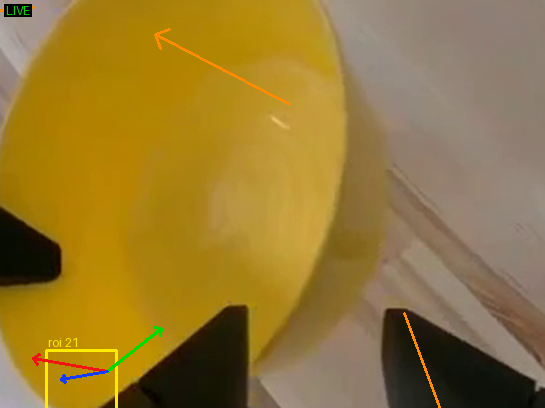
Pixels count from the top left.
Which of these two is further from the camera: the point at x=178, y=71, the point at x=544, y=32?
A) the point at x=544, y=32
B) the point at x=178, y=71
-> A)
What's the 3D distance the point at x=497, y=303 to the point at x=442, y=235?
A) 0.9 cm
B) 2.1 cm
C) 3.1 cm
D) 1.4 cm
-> C)
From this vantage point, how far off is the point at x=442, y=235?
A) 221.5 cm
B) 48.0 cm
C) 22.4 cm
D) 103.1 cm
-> C)
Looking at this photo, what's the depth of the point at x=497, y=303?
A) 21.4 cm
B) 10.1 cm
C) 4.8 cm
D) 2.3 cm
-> A)
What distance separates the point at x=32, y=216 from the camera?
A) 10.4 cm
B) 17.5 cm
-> B)
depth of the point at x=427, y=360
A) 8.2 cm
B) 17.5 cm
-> A)
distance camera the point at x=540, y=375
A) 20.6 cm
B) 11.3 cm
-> A)
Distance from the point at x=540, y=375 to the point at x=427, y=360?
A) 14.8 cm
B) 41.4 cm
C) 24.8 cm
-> A)
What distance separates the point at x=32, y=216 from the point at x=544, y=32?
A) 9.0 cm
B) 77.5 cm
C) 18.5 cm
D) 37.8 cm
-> C)
